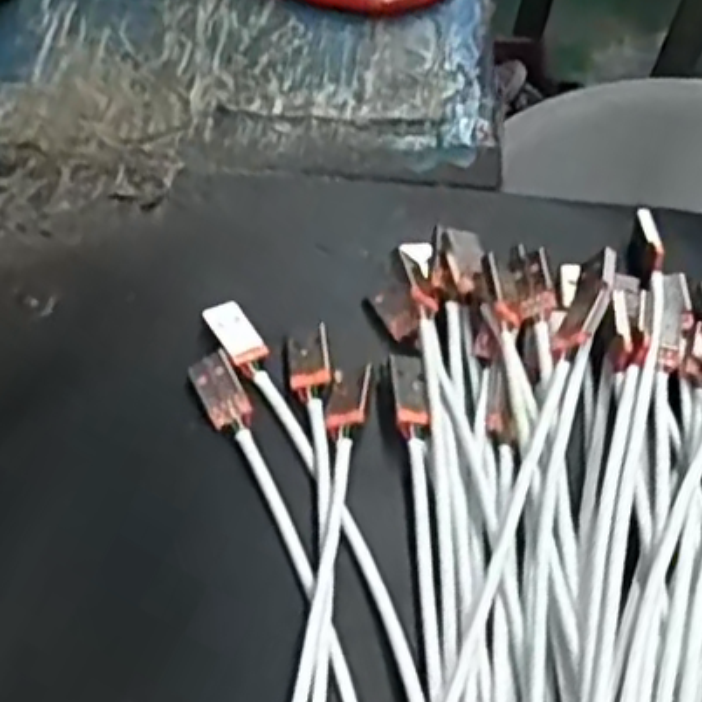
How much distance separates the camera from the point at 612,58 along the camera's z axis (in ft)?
5.796

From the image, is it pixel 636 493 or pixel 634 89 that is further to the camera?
pixel 634 89

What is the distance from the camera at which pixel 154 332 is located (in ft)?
0.986

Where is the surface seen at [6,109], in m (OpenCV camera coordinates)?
(-0.118, -0.083, 0.348)

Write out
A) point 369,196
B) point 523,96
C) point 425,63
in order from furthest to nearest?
point 523,96 > point 425,63 > point 369,196

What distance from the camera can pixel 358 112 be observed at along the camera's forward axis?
35.8 cm

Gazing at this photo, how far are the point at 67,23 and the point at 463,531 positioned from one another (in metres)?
0.242

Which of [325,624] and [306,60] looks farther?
[306,60]

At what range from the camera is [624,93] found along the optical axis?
2.689 feet

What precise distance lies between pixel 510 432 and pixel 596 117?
0.586m

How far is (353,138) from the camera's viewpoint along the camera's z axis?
0.354 m

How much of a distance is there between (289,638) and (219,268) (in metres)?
0.120

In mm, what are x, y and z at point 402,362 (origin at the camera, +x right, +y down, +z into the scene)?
(15, 3, 288)

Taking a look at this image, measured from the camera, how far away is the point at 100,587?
0.866 ft

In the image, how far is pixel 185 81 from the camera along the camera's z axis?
361 mm

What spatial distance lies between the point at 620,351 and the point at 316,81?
155 millimetres

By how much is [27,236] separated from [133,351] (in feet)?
0.185

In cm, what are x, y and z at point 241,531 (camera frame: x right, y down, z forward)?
(-2.9, 4.9, 26.7)

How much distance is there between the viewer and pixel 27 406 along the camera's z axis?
0.291 m

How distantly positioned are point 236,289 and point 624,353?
11.7 cm

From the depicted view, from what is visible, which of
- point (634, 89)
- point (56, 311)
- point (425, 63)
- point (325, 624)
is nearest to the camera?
point (325, 624)

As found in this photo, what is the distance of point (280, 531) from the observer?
10.45 inches

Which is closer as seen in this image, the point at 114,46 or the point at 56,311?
the point at 56,311
